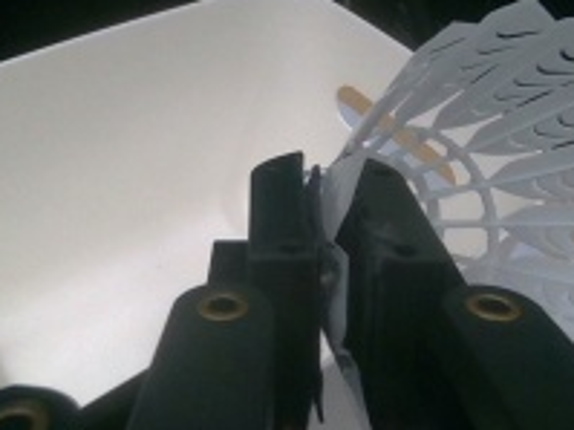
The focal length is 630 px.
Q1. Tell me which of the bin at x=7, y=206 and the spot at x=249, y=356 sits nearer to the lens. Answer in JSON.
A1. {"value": "spot at x=249, y=356"}

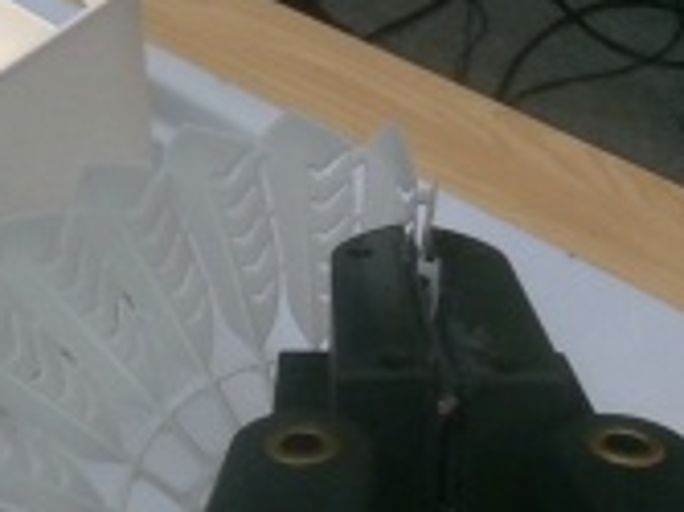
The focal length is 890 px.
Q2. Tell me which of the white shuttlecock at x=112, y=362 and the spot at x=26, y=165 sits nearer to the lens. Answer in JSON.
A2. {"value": "white shuttlecock at x=112, y=362"}

